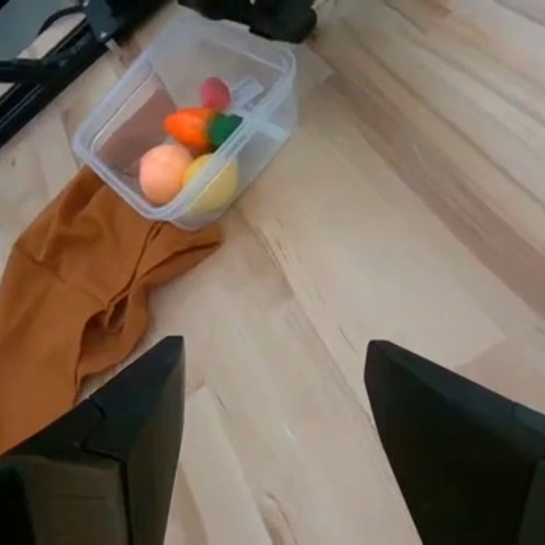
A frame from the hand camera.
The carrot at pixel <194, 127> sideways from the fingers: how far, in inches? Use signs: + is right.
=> -1.4
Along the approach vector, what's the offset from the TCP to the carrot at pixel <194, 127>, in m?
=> 0.355
